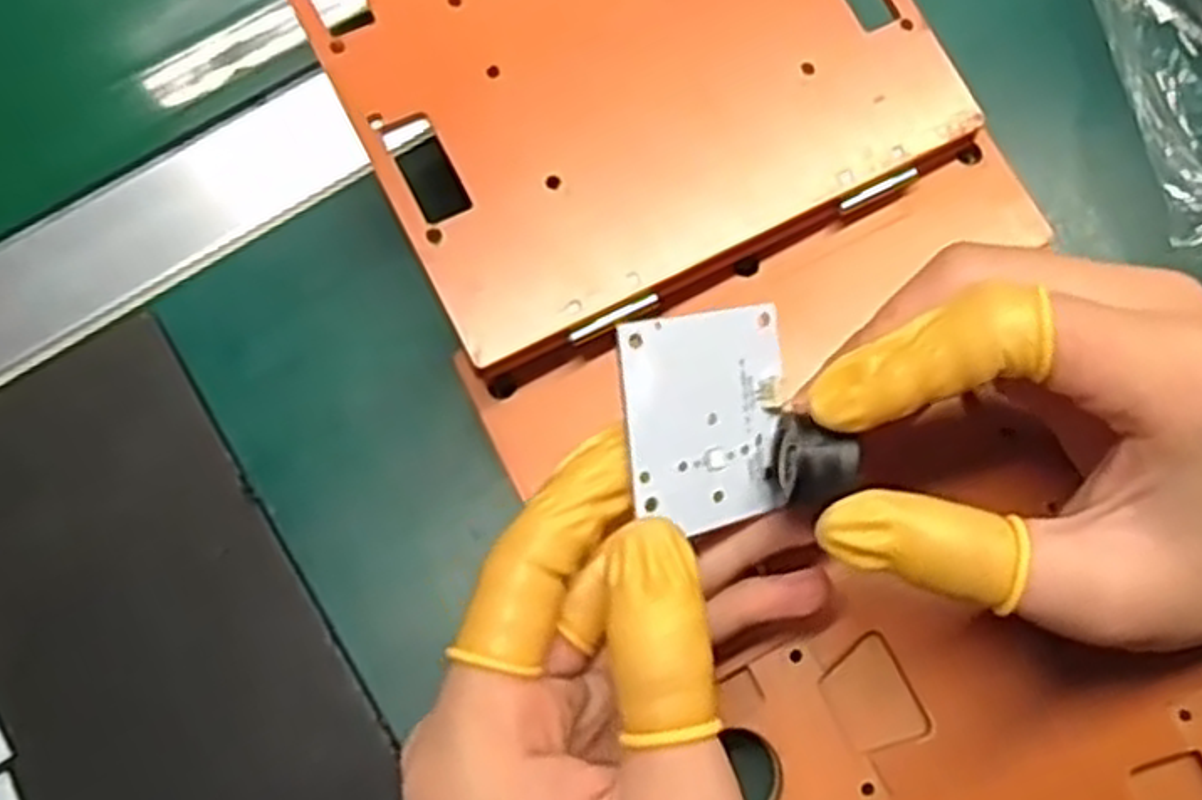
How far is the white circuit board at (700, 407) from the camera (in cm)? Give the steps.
Endpoints: (700, 311), (700, 536)
Actual span ≈ 4.9 cm
Span in the image = 536 - 311 = 225 px
Focal length ≈ 1080 px
Distance = focal length · actual span / span in the image = 1080 · 4.9 / 225 = 23.5 cm
